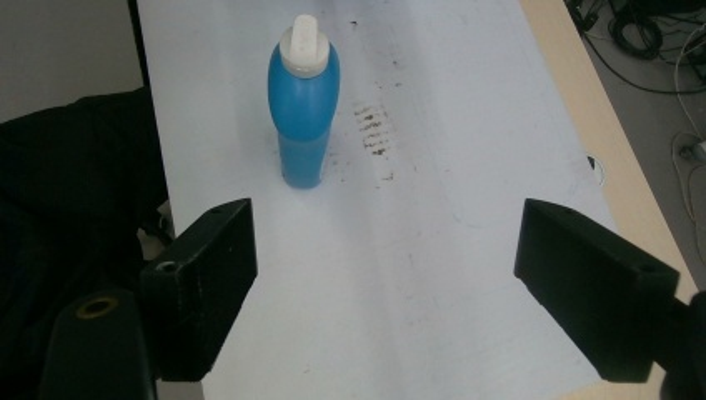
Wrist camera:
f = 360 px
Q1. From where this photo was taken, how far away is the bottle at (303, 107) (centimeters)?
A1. Estimated at 25.6 centimeters.

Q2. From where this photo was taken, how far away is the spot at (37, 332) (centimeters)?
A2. Estimated at 43.1 centimeters.

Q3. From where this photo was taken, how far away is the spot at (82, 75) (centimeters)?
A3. Estimated at 108.1 centimeters.

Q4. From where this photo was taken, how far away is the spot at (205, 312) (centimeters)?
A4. Estimated at 7.2 centimeters.

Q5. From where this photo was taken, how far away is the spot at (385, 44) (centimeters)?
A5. Estimated at 46.7 centimeters.

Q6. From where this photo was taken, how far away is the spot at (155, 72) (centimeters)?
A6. Estimated at 42.1 centimeters.

